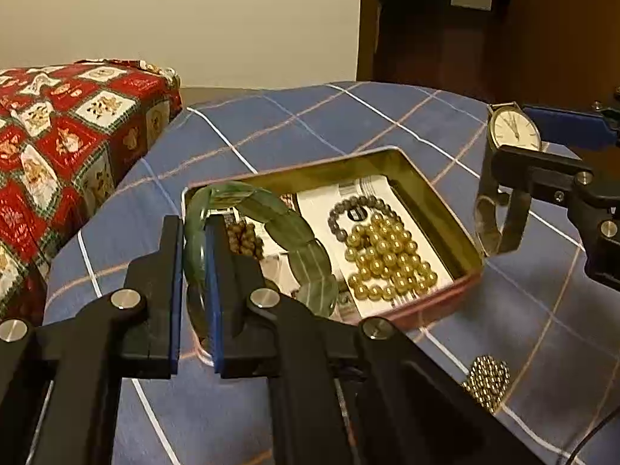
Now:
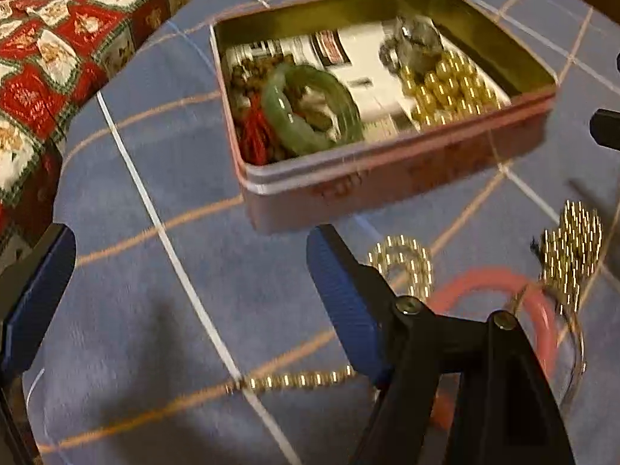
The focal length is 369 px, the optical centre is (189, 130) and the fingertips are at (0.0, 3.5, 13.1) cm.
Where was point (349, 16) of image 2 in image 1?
[309, 177]
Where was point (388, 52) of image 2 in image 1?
[336, 219]
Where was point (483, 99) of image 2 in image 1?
[418, 270]
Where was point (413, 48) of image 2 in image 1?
[362, 214]
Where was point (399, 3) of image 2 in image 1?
[357, 164]
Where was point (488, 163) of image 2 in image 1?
[411, 328]
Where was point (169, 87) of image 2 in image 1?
[142, 233]
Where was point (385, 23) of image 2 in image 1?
[342, 184]
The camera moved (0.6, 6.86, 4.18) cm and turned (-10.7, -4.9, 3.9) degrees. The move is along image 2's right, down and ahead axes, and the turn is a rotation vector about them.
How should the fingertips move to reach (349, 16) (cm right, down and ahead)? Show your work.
Match in image 1: (309, 177)
Lens distortion: too large to triangulate
Depth ≈ 26.1 cm
Right of the camera ≈ 12.6 cm
Down from the camera ≈ -9.0 cm
Offset = (right, down, depth) - fingertips = (12.6, -9.0, 26.1) - (0.0, 3.5, 13.1) = (12.6, -12.5, 13.0) cm
If I closed now, would that point be between the fingertips? no
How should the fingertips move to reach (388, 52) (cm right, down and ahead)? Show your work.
Match in image 1: (336, 219)
Lens distortion: too large to triangulate
Depth ≈ 24.2 cm
Right of the camera ≈ 14.8 cm
Down from the camera ≈ -5.8 cm
Offset = (right, down, depth) - fingertips = (14.8, -5.8, 24.2) - (0.0, 3.5, 13.1) = (14.8, -9.3, 11.1) cm
If I closed now, would that point be between the fingertips? no
